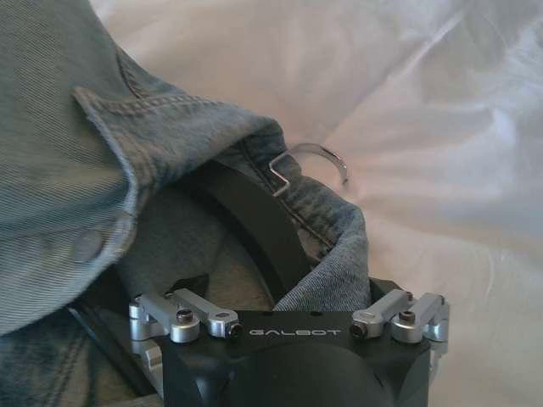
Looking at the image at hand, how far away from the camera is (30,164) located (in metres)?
0.157

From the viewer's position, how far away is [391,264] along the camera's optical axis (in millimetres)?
254

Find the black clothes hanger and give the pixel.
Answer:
(255,220)

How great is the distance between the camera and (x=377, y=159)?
28.9 centimetres

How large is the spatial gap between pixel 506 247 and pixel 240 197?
23.3 cm

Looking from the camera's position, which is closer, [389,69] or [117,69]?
[117,69]

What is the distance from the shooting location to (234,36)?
29.7 cm

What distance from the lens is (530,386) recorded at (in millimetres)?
233

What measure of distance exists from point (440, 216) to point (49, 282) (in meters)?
0.281

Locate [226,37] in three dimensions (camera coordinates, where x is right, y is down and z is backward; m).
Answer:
(-0.036, -0.151, -0.295)

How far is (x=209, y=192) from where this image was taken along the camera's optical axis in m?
0.221

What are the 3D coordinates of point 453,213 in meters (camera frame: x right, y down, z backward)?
(0.160, 0.006, -0.284)

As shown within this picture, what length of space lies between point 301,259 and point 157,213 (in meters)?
0.099

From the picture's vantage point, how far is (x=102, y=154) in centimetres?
18.2

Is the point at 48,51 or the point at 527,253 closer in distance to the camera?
the point at 48,51

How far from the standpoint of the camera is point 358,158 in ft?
0.937

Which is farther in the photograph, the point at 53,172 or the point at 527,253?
the point at 527,253

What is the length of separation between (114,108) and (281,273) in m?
0.142
